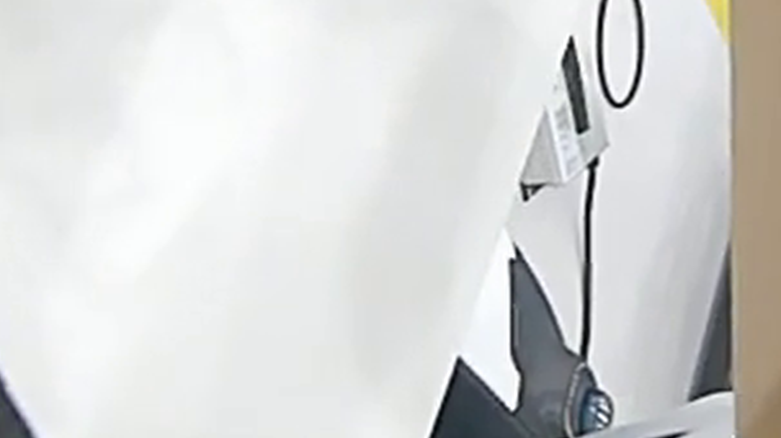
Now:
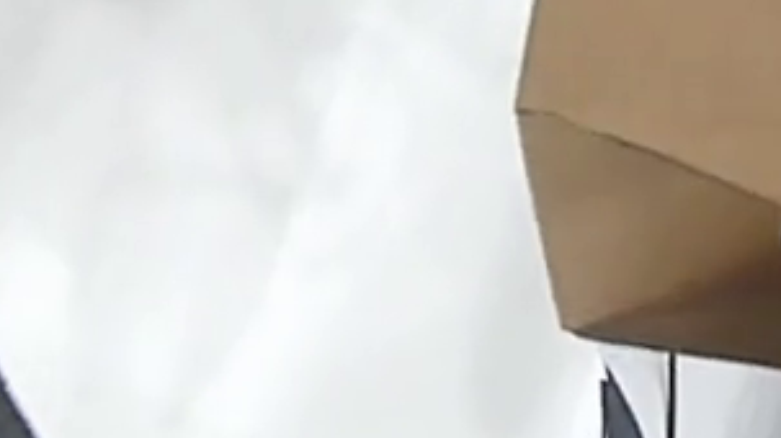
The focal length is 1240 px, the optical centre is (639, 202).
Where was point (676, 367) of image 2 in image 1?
[591, 230]
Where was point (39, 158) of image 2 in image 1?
out of view
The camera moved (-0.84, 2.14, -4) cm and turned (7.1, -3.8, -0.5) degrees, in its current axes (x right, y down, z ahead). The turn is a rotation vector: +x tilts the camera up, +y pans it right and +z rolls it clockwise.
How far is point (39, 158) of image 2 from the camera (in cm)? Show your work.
Same point in image 1: out of view, so can't triangulate
Estimated depth ≈ 28.1 cm
